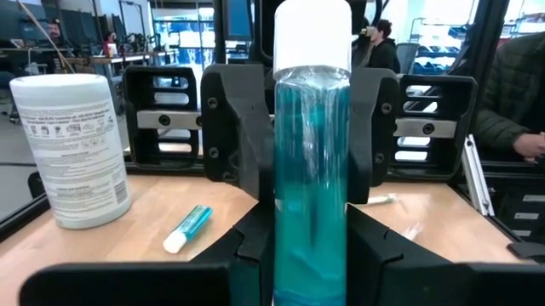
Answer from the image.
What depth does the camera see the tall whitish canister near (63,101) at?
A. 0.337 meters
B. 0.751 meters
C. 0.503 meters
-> A
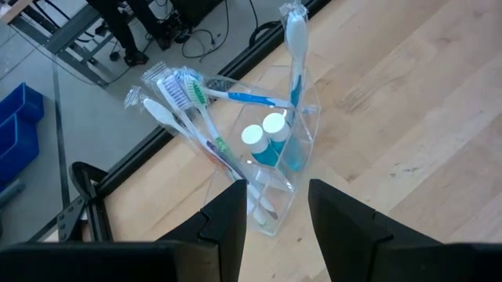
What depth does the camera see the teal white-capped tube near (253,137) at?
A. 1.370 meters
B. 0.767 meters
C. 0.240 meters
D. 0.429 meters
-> C
